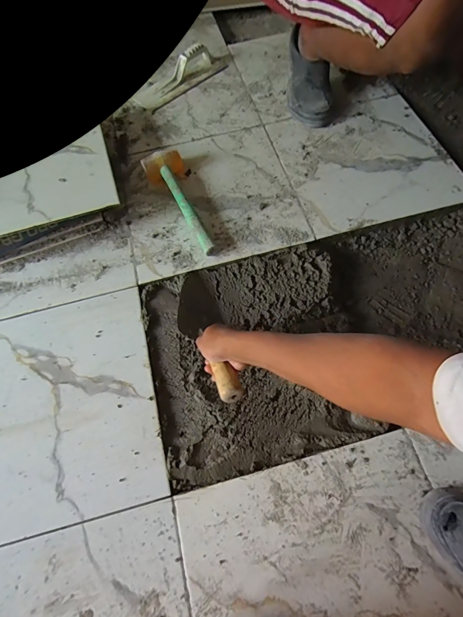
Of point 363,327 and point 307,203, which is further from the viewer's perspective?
point 307,203

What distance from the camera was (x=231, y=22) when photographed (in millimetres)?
1154

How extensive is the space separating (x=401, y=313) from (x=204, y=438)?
466 mm

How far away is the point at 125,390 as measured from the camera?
0.569 metres

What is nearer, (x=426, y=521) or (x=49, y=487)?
(x=426, y=521)

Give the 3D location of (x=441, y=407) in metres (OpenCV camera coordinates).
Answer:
(0.170, 0.080, 0.250)

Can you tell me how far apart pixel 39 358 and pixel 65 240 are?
27.6 cm

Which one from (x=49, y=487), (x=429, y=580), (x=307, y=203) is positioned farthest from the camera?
(x=307, y=203)

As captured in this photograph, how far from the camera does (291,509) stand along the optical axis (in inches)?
19.02

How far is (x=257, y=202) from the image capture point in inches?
28.97

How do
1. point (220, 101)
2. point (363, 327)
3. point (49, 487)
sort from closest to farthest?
point (49, 487) < point (363, 327) < point (220, 101)

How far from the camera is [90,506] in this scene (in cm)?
50.0

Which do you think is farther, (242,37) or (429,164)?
(242,37)

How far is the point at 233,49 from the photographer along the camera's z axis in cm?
99.8

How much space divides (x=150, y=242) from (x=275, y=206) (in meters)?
0.300

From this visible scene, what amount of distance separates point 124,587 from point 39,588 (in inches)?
5.04

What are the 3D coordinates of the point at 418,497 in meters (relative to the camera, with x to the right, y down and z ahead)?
(0.291, 0.294, 0.483)

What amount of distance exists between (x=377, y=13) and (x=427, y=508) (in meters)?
0.765

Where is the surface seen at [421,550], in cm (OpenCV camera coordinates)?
(28.0, 35.6, 45.6)

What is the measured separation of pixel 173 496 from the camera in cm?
50.0

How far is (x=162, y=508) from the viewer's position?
19.43 inches

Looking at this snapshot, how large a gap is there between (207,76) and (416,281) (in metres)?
0.860

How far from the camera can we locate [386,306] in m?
0.652
